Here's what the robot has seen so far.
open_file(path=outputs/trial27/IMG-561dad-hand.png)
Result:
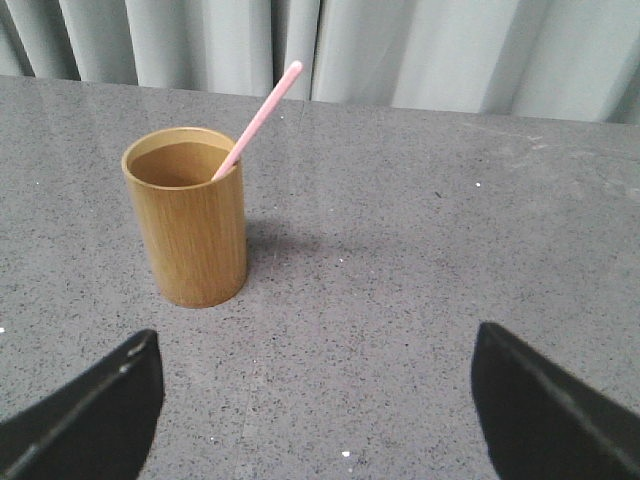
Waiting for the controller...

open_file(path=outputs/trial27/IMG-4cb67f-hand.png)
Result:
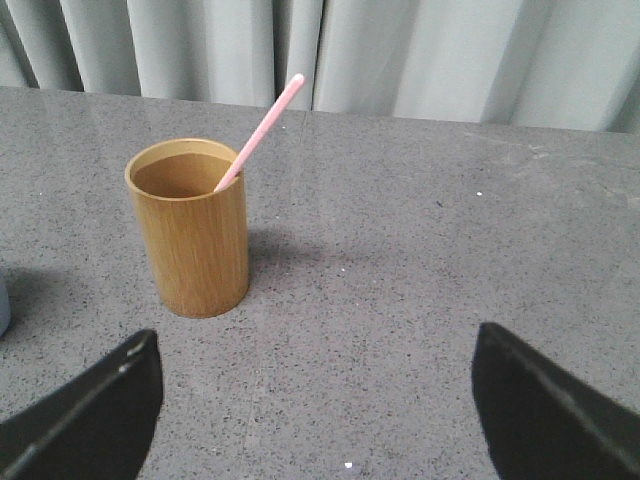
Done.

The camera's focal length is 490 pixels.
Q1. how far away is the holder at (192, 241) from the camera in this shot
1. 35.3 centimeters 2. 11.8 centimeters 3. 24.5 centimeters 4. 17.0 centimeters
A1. 1.

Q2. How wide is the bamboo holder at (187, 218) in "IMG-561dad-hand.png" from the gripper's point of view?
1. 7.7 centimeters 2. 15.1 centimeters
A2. 1.

